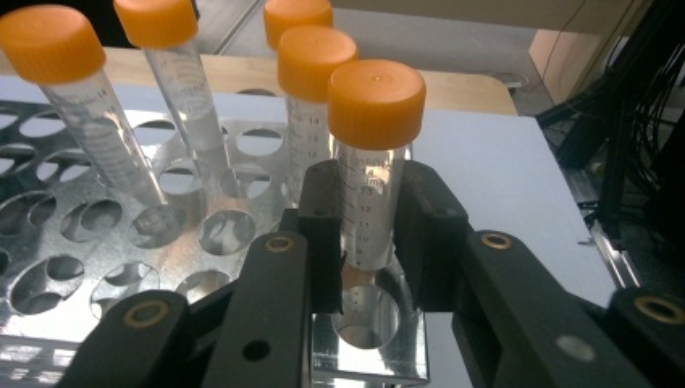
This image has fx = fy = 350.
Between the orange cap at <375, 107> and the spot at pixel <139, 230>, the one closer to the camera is the orange cap at <375, 107>.
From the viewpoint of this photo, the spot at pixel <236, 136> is 14.7 centimetres away.
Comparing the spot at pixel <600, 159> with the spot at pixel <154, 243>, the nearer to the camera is the spot at pixel <154, 243>.
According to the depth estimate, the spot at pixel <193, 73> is 11.6 centimetres from the camera.
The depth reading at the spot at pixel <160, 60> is 10.8 centimetres.
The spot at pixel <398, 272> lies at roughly 9.3 centimetres from the camera.
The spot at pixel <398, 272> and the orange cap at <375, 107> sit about 4.7 centimetres from each other.
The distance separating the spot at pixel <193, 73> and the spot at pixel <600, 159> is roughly 147.5 centimetres.
